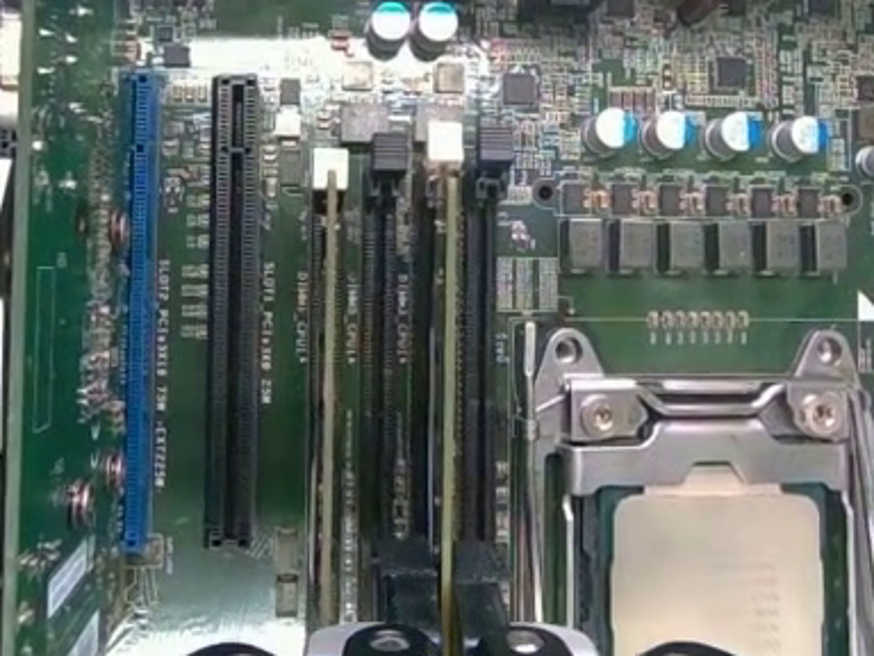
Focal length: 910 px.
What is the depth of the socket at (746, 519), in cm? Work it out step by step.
True size ≈ 7.1 cm
Edges: (533, 519), (870, 519)
Size in the image = 870 - 533 = 337 px
Depth = focal length * true size / size in the image = 910 * 7.1 / 337 = 19.2 cm
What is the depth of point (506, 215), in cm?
18.6
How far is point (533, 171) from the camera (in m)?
0.187
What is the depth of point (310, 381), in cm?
17.9
